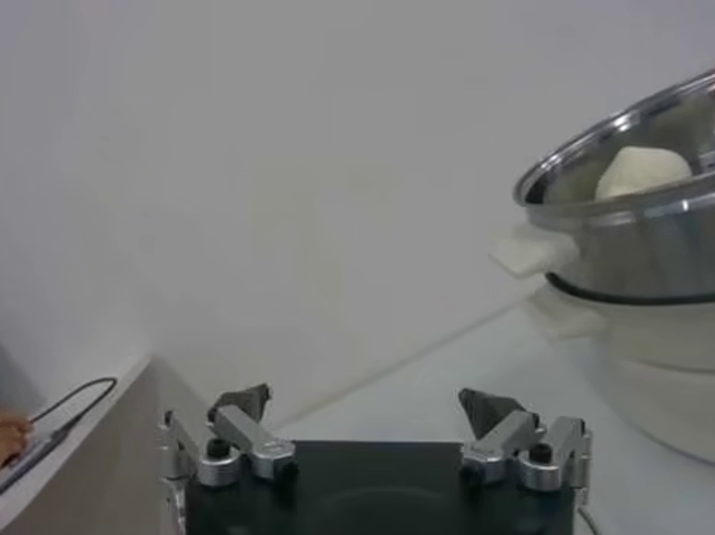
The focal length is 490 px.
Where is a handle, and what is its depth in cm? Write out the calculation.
Position in the image: (534, 251)
Opposite edges: (493, 258), (570, 237)
Size in pixels = sqrt((570 - 493)^2 + (258 - 237)^2) = 80 px
Physical size ≈ 6.0 cm
Depth = focal length * physical size / size in pixels = 490 * 6.0 / 80 = 36.8 cm
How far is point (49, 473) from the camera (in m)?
0.466
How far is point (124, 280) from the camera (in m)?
0.704
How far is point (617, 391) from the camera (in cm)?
41.1
